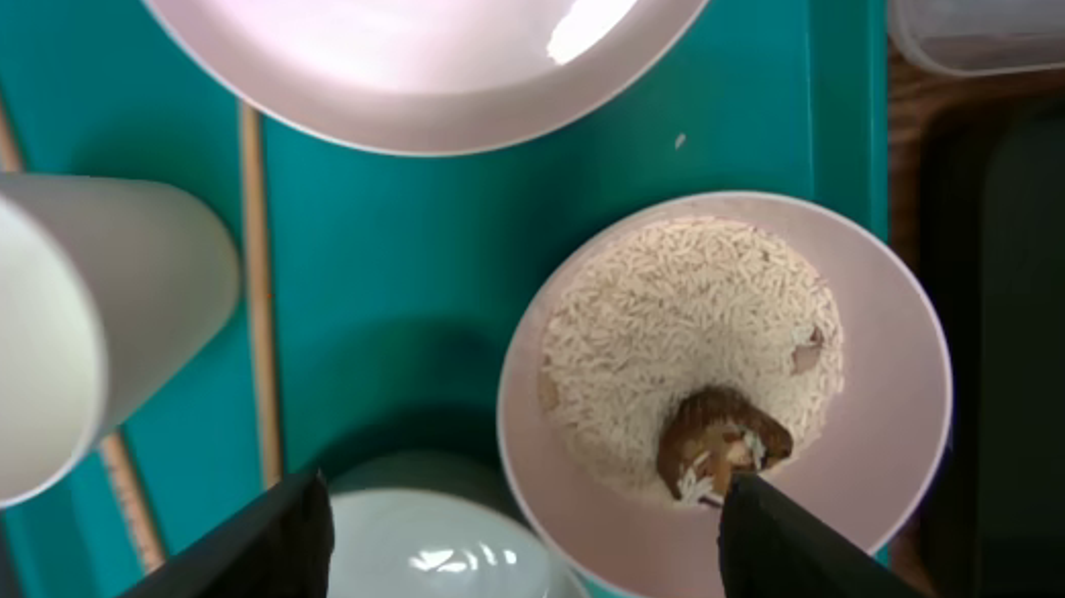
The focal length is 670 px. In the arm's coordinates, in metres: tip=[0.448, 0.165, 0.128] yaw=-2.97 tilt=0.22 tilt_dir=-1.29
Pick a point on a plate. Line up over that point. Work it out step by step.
Plate: pixel (427, 27)
Going straight down, the gripper lands at: (532, 320)
Offset right in the picture ≈ -0.033 m
Offset up in the picture ≈ 0.083 m
Picture right, in the arm's axes = (cos(yaw), sin(yaw)) = (cos(-2.97), sin(-2.97)) = (-0.985, -0.171)
Picture up, in the arm's axes = (-sin(yaw), cos(yaw)) = (0.171, -0.985)
Move = offset right * picture right + offset up * picture up = -0.033 * (-0.985, -0.171) + 0.083 * (0.171, -0.985) = (0.047, -0.076) m
Target = tip + move = (0.448, 0.165) + (0.047, -0.076) = (0.495, 0.089) m
Length of the move = sqrt(0.047^2 + (-0.076)^2) = 0.089 m
Lined up before moving (within 0.02 m)? 0.089 >= 0.02, so no
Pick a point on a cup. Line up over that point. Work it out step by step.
Cup: pixel (60, 278)
Going straight down, the gripper lands at: (532, 320)
Offset right in the picture ≈ -0.101 m
Offset up in the picture ≈ 0.022 m
Picture right, in the arm's axes = (cos(yaw), sin(yaw)) = (cos(-2.97), sin(-2.97)) = (-0.985, -0.171)
Picture up, in the arm's axes = (-sin(yaw), cos(yaw)) = (0.171, -0.985)
Move = offset right * picture right + offset up * picture up = -0.101 * (-0.985, -0.171) + 0.022 * (0.171, -0.985) = (0.103, -0.004) m
Target = tip + move = (0.448, 0.165) + (0.103, -0.004) = (0.551, 0.161) m
Length of the move = sqrt(0.103^2 + (-0.004)^2) = 0.103 m
Lined up before moving (within 0.02 m)? 0.103 >= 0.02, so no
